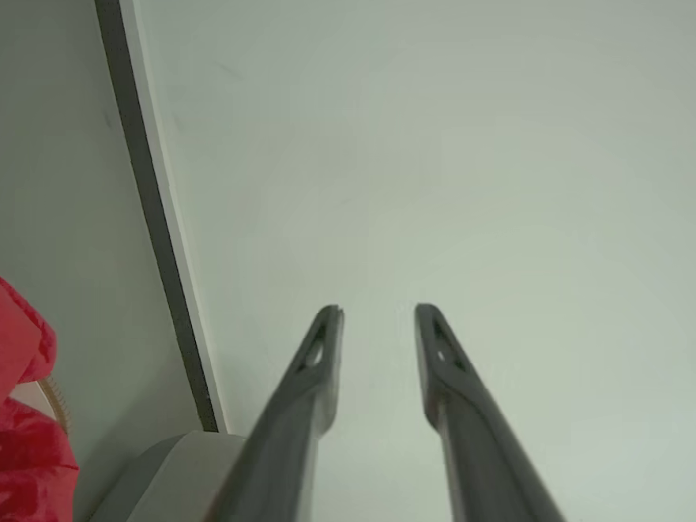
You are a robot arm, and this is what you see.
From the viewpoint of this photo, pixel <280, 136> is 657 mm away.
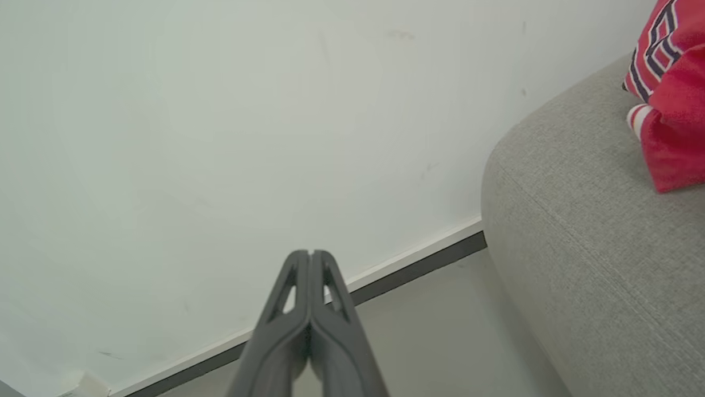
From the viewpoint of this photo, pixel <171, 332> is 825 mm away.
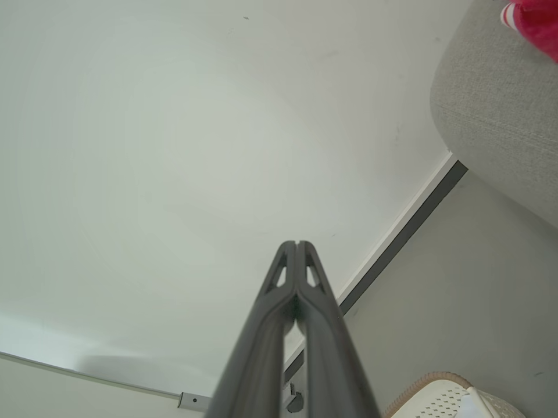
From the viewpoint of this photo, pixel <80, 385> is 732 mm away.
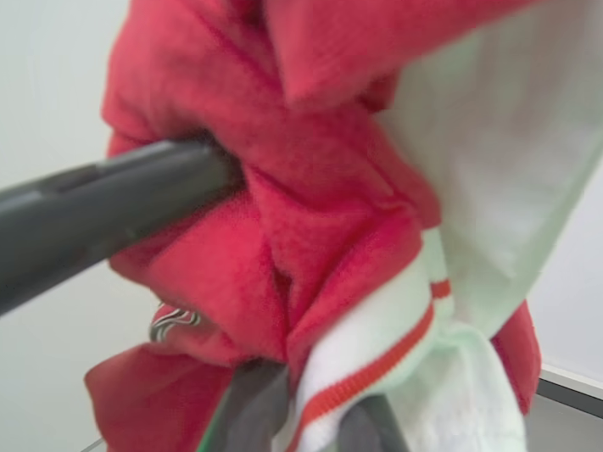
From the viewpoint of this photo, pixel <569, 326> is 592 mm away.
